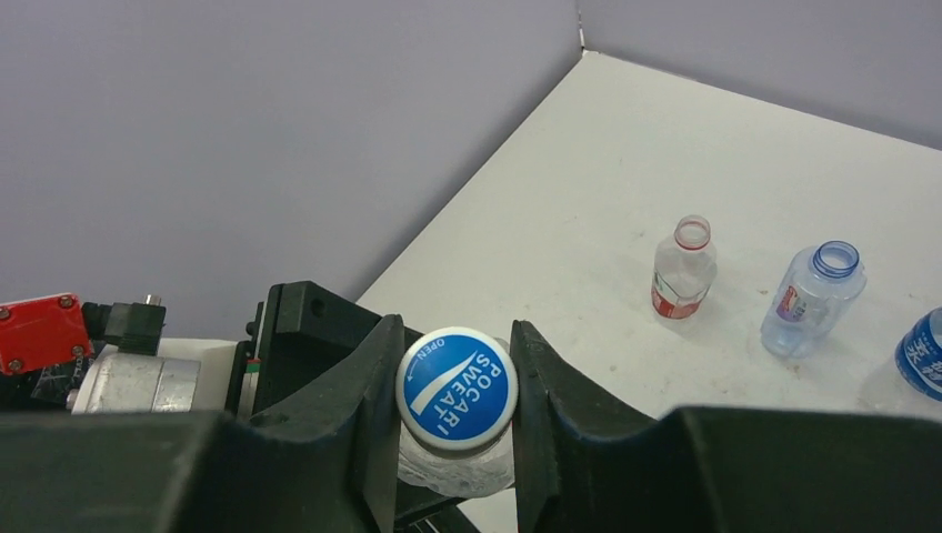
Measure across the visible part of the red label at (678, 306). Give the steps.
True size ≈ 4.8 cm
Edges: (652, 300), (695, 311)
Size in pixels = √((695 − 652)² + (311 − 300)²) = 44 px
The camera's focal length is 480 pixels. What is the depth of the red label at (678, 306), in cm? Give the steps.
Depth = focal length × true size / size in pixels = 480 × 4.8 / 44 = 52.4 cm
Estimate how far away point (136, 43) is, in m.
0.407
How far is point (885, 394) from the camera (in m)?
0.477
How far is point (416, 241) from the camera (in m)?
0.768
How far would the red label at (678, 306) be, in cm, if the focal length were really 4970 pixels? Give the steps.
Depth = focal length × true size / size in pixels = 4970 × 4.8 / 44 = 542.2 cm
